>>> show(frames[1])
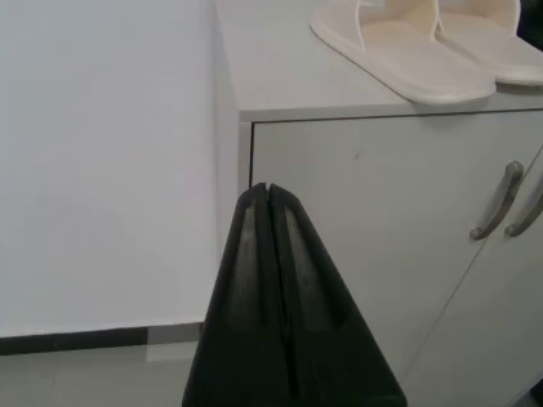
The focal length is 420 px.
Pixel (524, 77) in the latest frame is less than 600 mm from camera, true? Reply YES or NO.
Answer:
YES
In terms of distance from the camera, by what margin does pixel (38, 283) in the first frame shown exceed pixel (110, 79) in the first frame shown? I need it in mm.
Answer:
~229 mm
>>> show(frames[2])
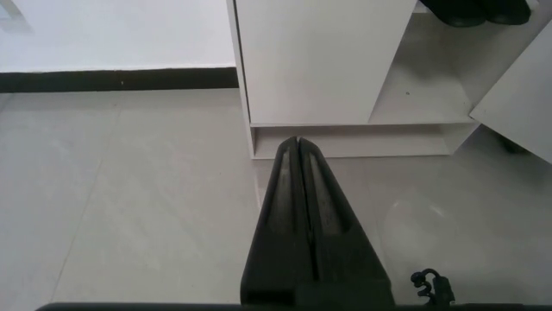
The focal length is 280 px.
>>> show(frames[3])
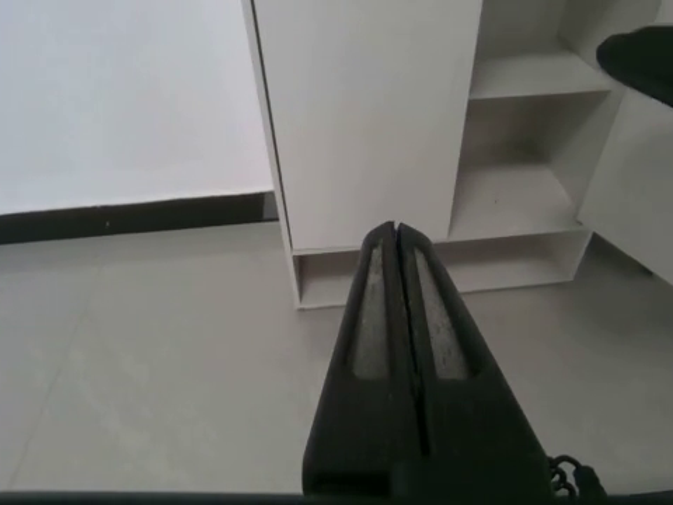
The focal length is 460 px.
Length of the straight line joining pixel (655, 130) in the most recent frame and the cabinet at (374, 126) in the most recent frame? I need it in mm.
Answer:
~395 mm
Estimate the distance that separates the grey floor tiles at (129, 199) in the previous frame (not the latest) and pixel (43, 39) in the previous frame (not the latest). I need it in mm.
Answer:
~492 mm
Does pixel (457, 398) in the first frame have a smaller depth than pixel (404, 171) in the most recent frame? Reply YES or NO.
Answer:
NO
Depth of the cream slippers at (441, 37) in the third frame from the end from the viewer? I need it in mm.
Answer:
~406 mm
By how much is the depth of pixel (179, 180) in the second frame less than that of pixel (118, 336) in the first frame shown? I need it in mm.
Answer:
246 mm
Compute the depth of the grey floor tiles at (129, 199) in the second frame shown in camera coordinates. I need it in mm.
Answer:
~697 mm
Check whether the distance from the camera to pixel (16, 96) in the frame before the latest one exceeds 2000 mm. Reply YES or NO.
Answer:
NO
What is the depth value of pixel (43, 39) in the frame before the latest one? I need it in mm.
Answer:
~751 mm
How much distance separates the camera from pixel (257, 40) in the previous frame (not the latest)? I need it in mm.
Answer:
~450 mm
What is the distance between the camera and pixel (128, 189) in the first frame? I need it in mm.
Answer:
~703 mm
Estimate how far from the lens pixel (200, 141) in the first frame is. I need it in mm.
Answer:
~668 mm
